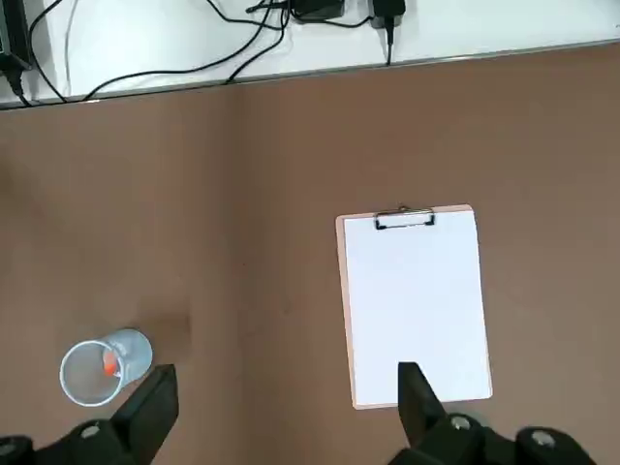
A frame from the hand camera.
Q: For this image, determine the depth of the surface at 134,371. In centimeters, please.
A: 55 cm
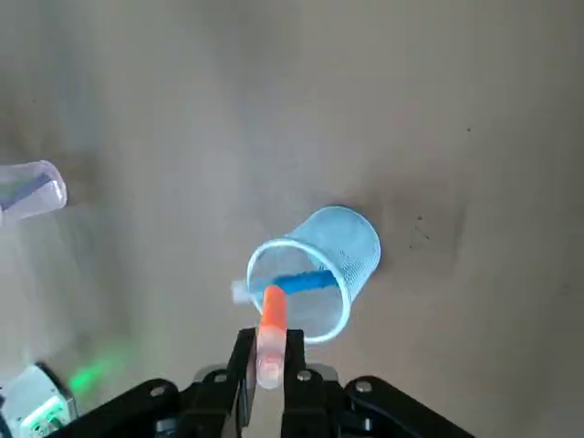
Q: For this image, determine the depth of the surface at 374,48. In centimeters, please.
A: 28 cm
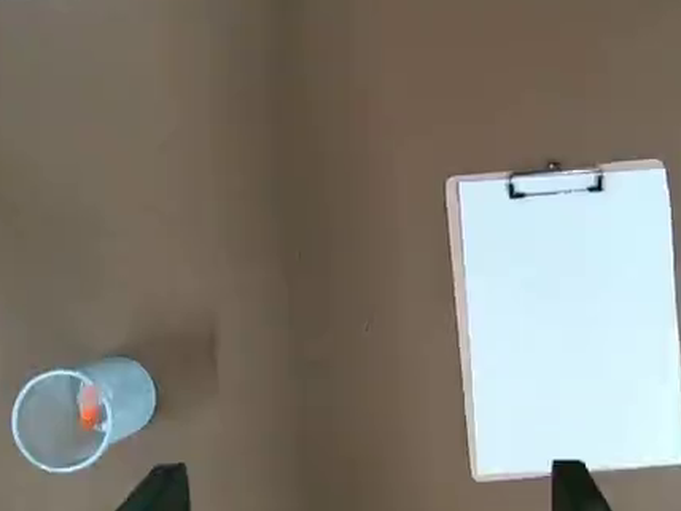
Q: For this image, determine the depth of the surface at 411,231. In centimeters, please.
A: 63 cm
